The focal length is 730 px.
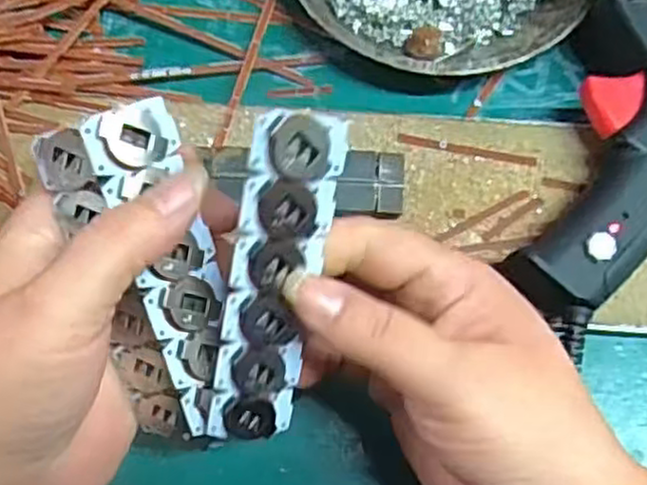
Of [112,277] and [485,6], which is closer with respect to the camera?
[112,277]

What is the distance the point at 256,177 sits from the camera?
211 mm

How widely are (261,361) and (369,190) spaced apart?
3.72 inches

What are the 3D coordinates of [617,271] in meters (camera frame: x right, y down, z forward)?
(0.110, 0.012, 0.285)

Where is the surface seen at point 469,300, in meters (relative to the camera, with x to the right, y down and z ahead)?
(0.045, 0.019, 0.229)

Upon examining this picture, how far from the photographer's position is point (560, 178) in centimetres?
32.1

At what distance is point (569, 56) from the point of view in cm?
34.8

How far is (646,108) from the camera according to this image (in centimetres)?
30.4

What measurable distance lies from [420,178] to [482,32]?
0.256 ft

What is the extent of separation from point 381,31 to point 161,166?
15.9 cm

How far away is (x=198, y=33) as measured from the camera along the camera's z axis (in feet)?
1.14

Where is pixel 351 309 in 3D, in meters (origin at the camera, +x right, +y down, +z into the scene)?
(0.008, 0.020, 0.217)

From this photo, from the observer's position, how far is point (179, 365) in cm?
23.1

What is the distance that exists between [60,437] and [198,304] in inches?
2.34

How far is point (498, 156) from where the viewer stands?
324mm

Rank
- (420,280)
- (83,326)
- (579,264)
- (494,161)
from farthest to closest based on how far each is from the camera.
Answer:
1. (494,161)
2. (579,264)
3. (420,280)
4. (83,326)

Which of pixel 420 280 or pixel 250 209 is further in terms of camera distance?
pixel 420 280

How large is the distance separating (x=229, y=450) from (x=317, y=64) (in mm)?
178

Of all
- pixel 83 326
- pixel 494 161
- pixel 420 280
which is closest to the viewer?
pixel 83 326

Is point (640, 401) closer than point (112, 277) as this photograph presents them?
No

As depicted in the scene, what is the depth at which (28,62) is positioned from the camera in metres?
0.33

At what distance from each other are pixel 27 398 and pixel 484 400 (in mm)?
127

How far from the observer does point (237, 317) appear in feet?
0.73
